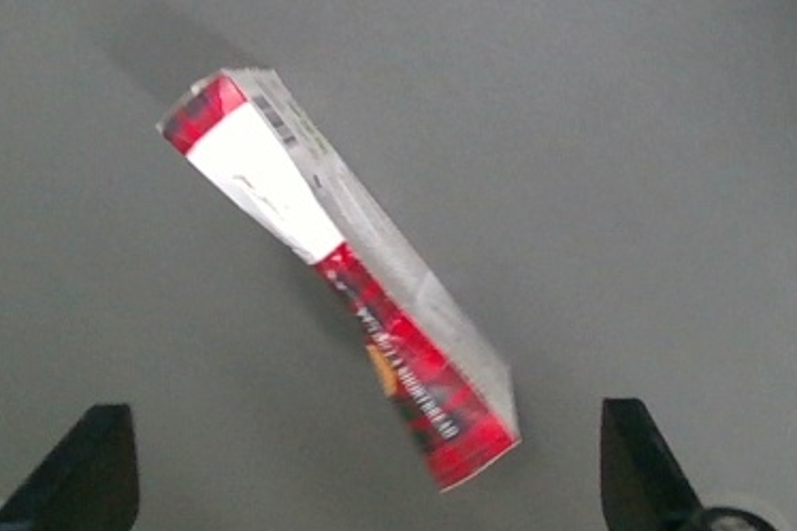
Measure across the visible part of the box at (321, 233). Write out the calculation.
Actual size ≈ 21.6 cm
Edges: (200, 79), (498, 457)
Size in pixels = √((498 - 200)² + (457 - 79)²) = 481 px
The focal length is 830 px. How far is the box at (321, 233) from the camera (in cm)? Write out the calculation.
Depth = focal length × actual size / size in pixels = 830 × 21.6 / 481 = 37.3 cm
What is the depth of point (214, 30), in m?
0.458
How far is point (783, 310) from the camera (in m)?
0.452
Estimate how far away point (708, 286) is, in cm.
45.4
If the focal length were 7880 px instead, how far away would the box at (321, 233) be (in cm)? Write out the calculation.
Depth = focal length × actual size / size in pixels = 7880 × 21.6 / 481 = 353.9 cm
